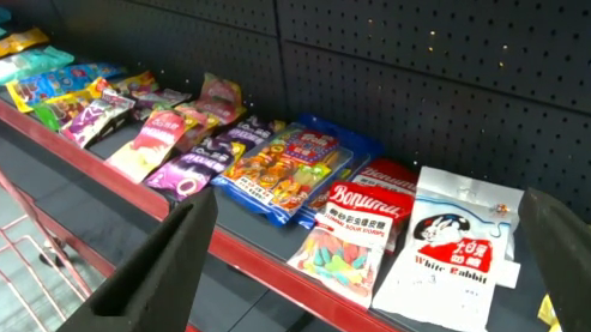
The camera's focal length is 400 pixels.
the white candy bag, width Answer: roughly 5.0 in
depth from camera for the white candy bag Answer: roughly 19.1 in
